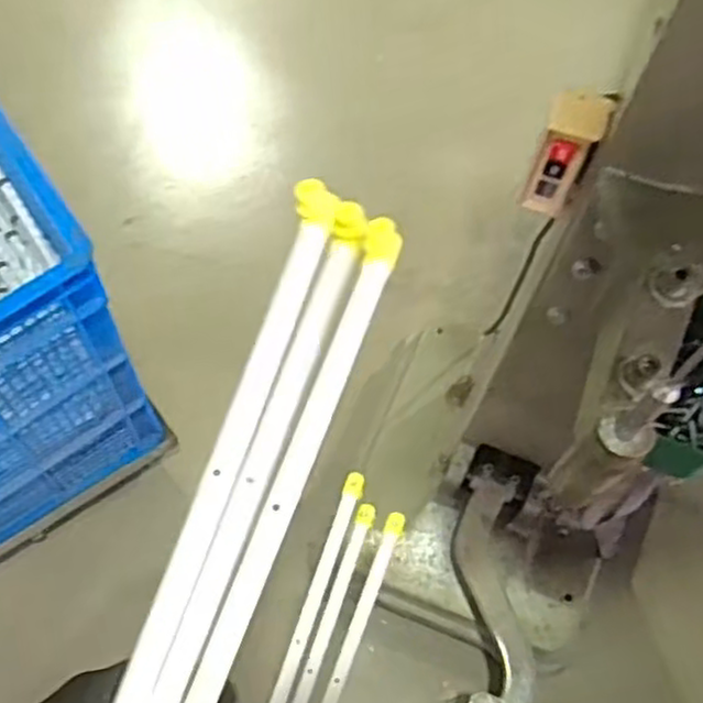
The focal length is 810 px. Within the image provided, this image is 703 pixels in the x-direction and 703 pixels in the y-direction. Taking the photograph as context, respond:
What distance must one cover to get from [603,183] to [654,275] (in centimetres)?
12.2

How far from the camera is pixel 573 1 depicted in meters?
2.75

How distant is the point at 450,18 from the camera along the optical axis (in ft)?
9.22

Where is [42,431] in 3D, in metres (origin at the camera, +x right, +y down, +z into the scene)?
(-0.464, 0.126, 1.190)

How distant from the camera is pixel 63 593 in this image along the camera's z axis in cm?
145.0

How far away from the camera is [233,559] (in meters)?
0.45

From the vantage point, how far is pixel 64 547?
144.4 centimetres

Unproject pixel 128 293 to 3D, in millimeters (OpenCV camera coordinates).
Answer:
(-534, -119, 1972)

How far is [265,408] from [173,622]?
0.466 ft

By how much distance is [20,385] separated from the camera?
1.08 metres

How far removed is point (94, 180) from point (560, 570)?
1294 millimetres

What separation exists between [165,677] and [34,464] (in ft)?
3.06

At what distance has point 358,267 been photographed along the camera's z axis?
56.2 centimetres

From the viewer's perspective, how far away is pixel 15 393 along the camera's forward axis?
3.579 ft

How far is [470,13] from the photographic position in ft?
9.23

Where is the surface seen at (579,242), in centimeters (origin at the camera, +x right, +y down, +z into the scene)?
(20.8, -8.9, 80.8)
